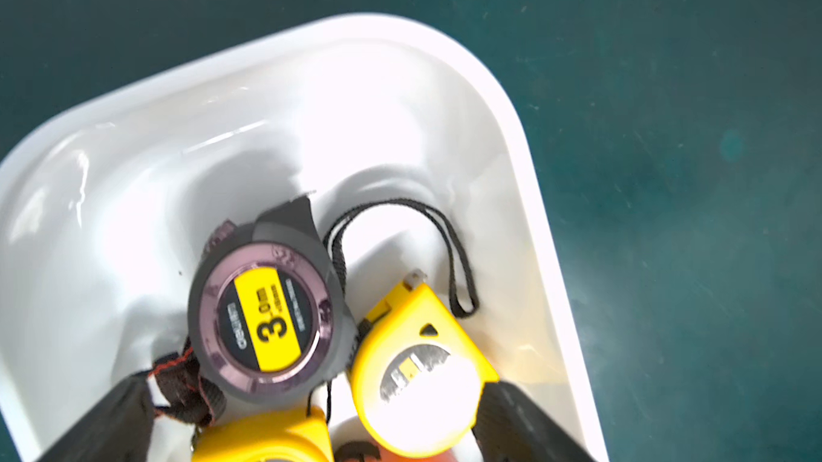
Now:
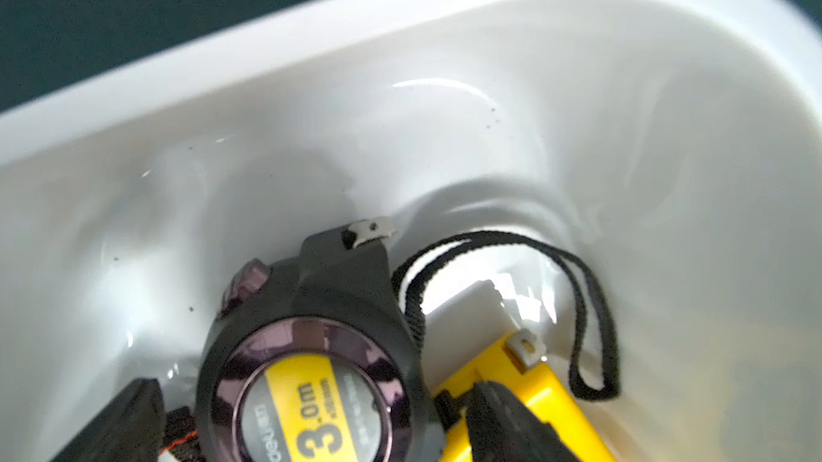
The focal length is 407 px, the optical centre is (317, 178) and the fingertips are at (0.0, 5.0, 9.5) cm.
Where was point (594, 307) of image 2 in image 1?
[459, 251]
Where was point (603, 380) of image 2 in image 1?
[471, 302]
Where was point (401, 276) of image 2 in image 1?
[329, 235]
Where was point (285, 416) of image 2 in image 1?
[248, 312]
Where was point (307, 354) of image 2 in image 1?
[261, 267]
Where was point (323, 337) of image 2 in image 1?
[271, 255]
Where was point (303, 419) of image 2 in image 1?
[260, 314]
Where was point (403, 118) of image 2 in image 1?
[325, 125]
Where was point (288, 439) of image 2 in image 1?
[251, 330]
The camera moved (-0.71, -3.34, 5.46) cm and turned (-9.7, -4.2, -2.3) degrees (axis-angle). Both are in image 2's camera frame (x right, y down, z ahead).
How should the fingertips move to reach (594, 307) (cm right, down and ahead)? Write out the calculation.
In image 1: (459, 251)
Lens distortion: small
Corrected for the turn = (459, 251) rotated by (9.7, 4.2, 2.3) degrees = (489, 189)
Shift in y = 189 - 307 = -118 px
Pixels from centre = 189 - 178 = 11 px
Depth = (focal length * move down - pixels from centre * move ahead) / shift = (407 * (-3.34) - 11 * 5.46) / (-118) = (-1359.38 - 60.06) / (-118) = -1419.44 / (-118) = 12.0 cm
Right of the camera: about 8.2 cm
Down from the camera: about 3.6 cm
Offset = (right, down, depth) - fingertips = (8.2, 3.6, 12.0) - (0.0, 5.0, 9.5) = (8.2, -1.4, 2.5) cm
Between the fingers? no
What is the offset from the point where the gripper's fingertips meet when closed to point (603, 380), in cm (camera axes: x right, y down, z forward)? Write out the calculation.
In image 1: (471, 302)
Lens distortion: small
Corrected for the turn = (471, 302) rotated by (9.7, 4.2, 2.3) degrees = (496, 239)
Shift in y = 239 - 380 = -141 px
Pixels from centre = 239 - 178 = 61 px
Depth = (focal length * move down - pixels from centre * move ahead) / shift = (407 * (-3.34) - 61 * 5.46) / (-141) = (-1359.38 - 333.06) / (-141) = -1692.44 / (-141) = 12.0 cm
Right of the camera: about 8.5 cm
Down from the camera: about 5.6 cm
Offset = (right, down, depth) - fingertips = (8.5, 5.6, 12.0) - (0.0, 5.0, 9.5) = (8.5, 0.6, 2.5) cm
Between the fingers? no
